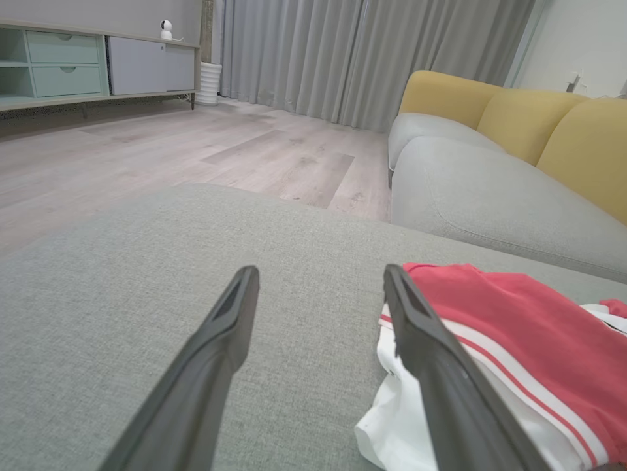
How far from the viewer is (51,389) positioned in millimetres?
171

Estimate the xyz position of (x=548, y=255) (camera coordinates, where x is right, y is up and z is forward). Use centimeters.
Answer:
(44.0, -3.7, 57.6)

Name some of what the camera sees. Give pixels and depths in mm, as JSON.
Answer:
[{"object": "low cabinet", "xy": [65, 65], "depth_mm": 1624}, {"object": "yellow-backed sofa", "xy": [620, 150], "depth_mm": 956}]

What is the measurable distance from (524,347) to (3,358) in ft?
1.05

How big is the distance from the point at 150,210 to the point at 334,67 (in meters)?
3.58

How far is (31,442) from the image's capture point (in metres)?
0.15

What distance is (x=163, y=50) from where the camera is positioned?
2251mm

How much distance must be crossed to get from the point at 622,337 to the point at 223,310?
0.809ft

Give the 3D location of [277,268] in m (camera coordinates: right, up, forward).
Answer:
(-0.033, -0.031, 0.294)

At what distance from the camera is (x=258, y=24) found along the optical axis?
3.46 meters

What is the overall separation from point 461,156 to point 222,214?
94.6 centimetres

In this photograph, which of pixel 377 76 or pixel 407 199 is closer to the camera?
pixel 407 199

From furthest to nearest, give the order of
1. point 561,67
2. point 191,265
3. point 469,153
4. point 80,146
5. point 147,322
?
point 561,67
point 80,146
point 469,153
point 191,265
point 147,322

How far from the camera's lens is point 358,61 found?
11.137 ft

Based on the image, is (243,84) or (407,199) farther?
(243,84)

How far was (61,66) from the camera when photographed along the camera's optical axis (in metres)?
1.60

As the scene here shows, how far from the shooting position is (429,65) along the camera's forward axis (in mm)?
3272

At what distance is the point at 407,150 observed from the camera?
4.763ft
